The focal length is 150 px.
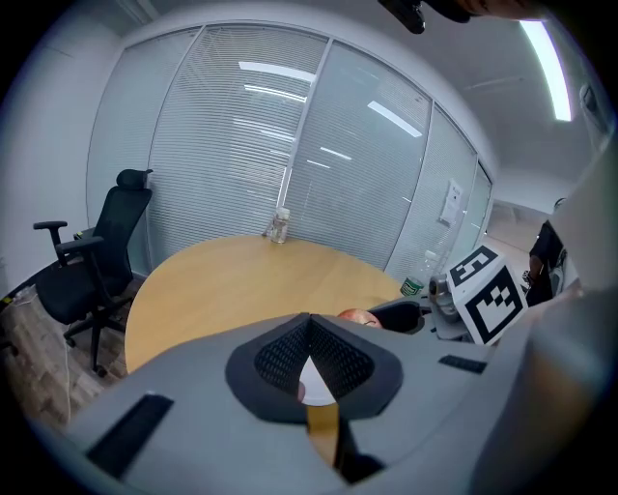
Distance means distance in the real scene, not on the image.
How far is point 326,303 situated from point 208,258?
0.401m

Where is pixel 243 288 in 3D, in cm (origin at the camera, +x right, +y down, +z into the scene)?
(-16.7, 10.7, 35.2)

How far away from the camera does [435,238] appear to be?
122.3cm

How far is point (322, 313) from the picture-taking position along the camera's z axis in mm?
338

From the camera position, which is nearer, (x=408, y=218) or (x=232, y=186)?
(x=232, y=186)

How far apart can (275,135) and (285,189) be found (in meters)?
0.341

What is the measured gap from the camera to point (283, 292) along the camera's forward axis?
0.381 meters

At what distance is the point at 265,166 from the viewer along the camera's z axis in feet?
2.662

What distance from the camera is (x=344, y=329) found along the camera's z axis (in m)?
0.079

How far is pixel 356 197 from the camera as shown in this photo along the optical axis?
960mm

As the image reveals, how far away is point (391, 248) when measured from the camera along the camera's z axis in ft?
3.800

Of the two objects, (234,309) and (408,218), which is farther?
(408,218)

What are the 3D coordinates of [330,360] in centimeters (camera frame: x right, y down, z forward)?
(1.4, 7.0, 7.7)

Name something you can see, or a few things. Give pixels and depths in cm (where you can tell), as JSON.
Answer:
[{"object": "apple", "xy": [358, 317], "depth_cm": 16.9}, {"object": "black office chair", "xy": [87, 261]}, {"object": "plate", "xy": [314, 383], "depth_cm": 18.5}, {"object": "plastic bottle", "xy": [413, 286], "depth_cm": 37.3}, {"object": "glass jar", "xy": [281, 226]}]

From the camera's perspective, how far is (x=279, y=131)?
748mm

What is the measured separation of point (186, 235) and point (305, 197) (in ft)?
2.861

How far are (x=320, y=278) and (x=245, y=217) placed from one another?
2.213ft

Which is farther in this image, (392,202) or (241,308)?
(392,202)
